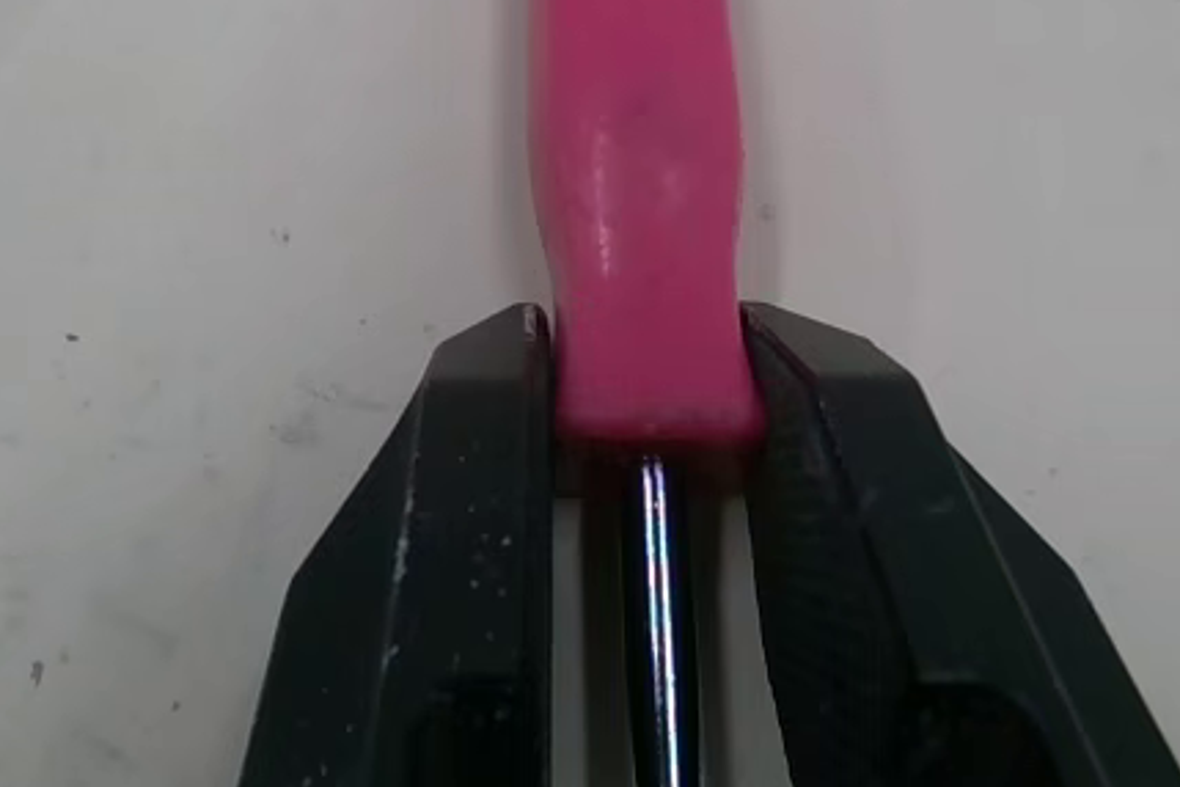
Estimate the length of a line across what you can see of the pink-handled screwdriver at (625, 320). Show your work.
Real size ≈ 1.5 cm
Edges: (557, 325), (738, 312)
Apparent size = √((738 − 557)² + (325 − 312)²) = 181 px
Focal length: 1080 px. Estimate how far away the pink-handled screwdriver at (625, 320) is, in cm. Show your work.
Depth = focal length × real size ÷ apparent size = 1080 × 1.5 ÷ 181 = 9.0 cm
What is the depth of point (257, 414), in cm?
9.9
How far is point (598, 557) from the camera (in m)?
0.090
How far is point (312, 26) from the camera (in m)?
0.123
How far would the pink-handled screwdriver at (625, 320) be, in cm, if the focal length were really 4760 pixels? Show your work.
Depth = focal length × real size ÷ apparent size = 4760 × 1.5 ÷ 181 = 39.4 cm
